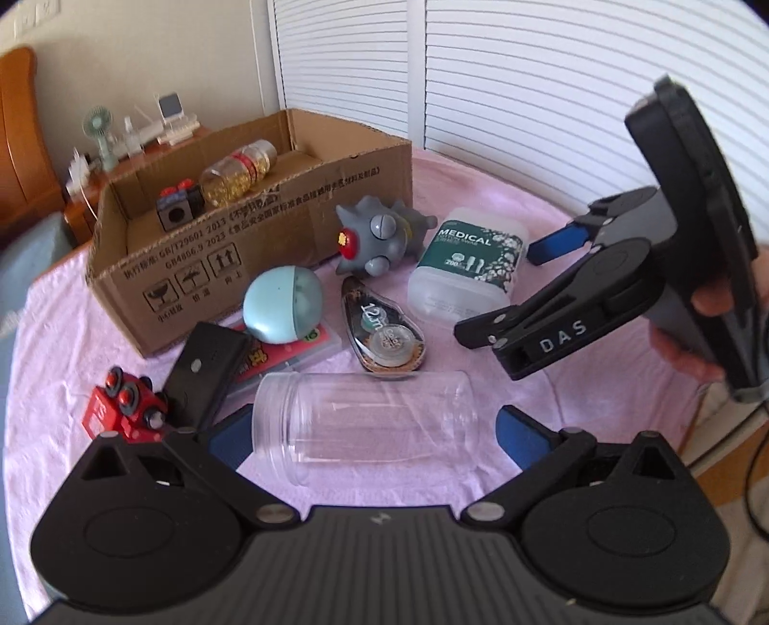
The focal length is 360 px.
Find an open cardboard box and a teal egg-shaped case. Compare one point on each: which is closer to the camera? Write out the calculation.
Open cardboard box: at (269, 231), depth ≈ 22.3 cm
Teal egg-shaped case: at (281, 305), depth ≈ 19.9 cm
Comparison: 19.9 < 22.3
Closer: teal egg-shaped case
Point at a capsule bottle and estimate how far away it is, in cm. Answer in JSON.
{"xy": [236, 173], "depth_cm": 31.0}
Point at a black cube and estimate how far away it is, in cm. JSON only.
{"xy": [176, 209], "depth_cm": 29.7}
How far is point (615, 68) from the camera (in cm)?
30.2
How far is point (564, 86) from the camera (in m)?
0.38
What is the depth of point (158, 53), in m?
0.75
